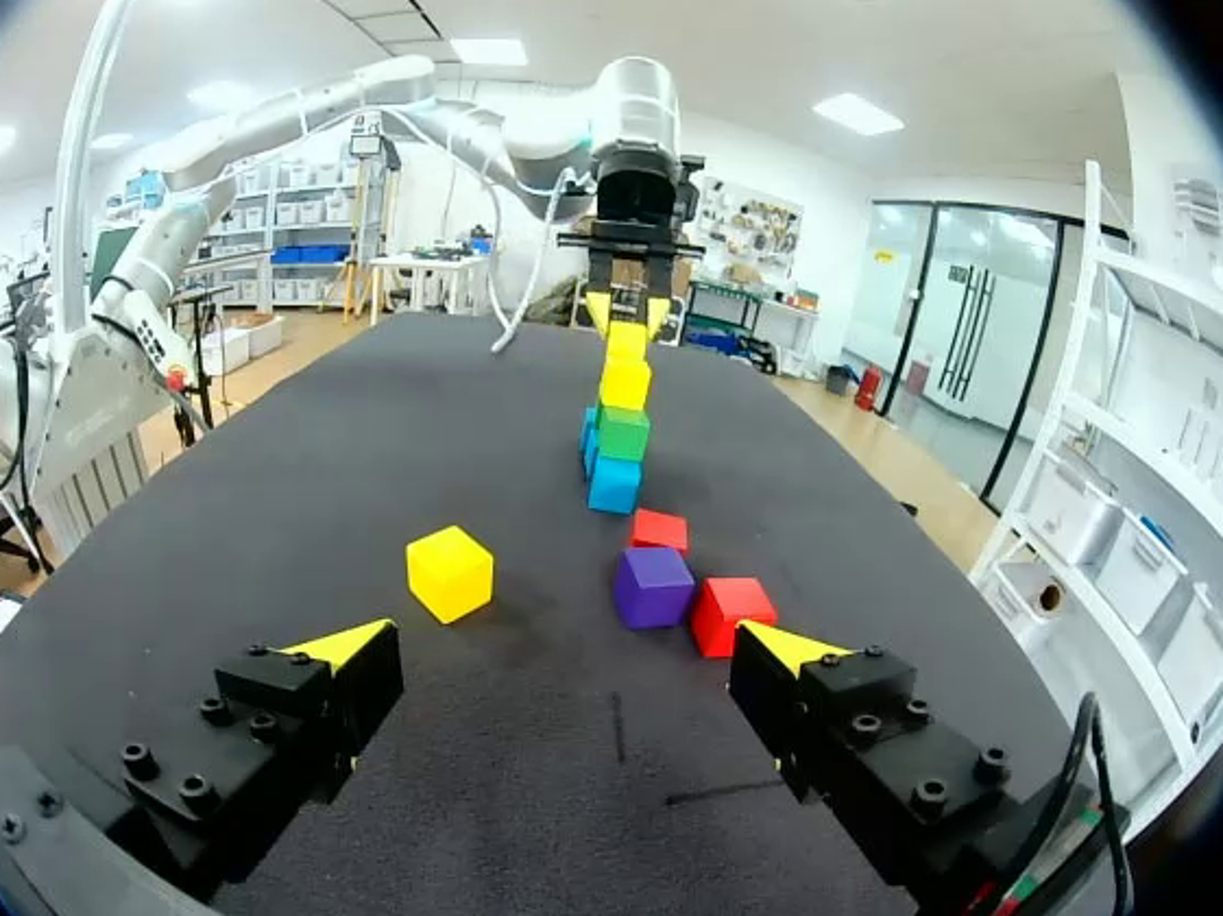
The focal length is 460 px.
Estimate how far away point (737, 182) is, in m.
3.930
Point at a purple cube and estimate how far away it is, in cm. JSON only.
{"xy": [652, 589], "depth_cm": 21.0}
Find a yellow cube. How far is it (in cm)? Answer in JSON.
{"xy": [450, 568], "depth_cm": 19.7}
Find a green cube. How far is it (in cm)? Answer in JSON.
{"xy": [624, 428], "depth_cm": 30.7}
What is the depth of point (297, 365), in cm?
261.0
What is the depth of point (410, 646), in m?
0.188
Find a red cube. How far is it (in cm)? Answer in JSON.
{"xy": [731, 600], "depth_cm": 20.7}
